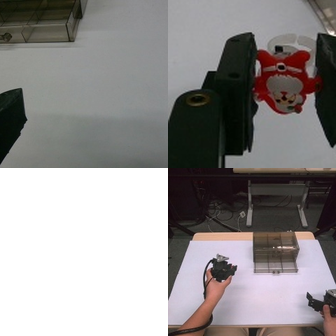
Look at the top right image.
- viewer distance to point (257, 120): 0.202 metres.
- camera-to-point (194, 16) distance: 0.240 metres.
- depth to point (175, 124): 0.066 metres.
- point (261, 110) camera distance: 0.205 metres.
